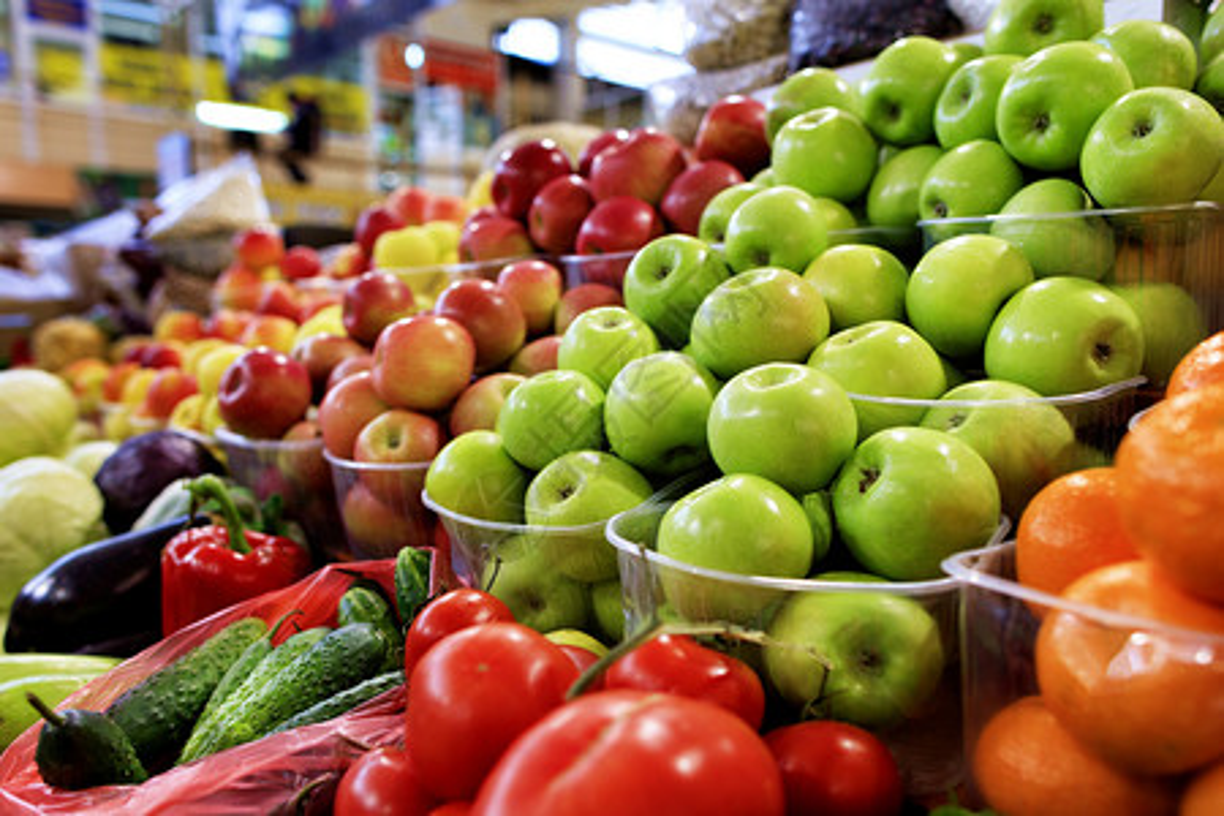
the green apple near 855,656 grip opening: 72 millimetres
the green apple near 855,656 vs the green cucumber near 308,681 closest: The green apple
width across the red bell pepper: 85 millimetres
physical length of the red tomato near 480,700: 67 millimetres
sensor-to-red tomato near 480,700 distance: 413 millimetres
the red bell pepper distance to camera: 756 millimetres
